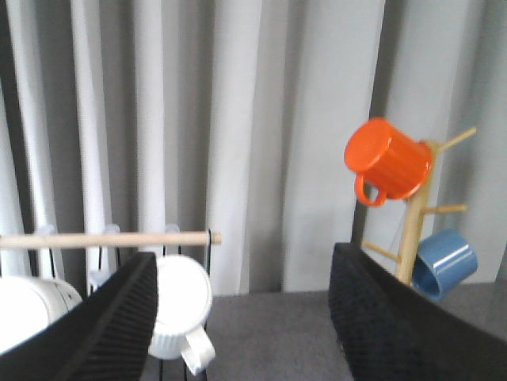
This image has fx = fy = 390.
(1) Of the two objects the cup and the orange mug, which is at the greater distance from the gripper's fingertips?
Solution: cup
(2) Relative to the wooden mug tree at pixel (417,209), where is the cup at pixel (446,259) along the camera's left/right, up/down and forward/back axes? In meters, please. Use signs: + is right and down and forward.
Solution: [0.037, 0.061, 0.008]
